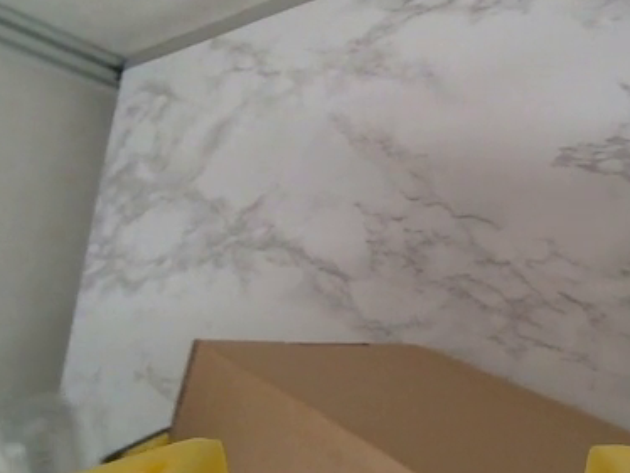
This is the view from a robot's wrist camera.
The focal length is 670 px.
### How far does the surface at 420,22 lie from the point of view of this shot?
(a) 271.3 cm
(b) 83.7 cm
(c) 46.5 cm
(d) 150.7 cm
c

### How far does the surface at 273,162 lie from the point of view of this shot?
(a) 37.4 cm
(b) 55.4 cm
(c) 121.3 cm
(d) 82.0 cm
b

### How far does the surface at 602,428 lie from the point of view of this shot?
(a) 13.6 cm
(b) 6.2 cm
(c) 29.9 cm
c

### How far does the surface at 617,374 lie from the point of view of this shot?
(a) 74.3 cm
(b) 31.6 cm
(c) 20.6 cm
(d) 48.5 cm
b

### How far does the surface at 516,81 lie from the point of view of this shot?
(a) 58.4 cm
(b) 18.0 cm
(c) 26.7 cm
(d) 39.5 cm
d

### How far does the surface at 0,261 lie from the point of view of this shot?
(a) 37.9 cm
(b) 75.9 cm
b

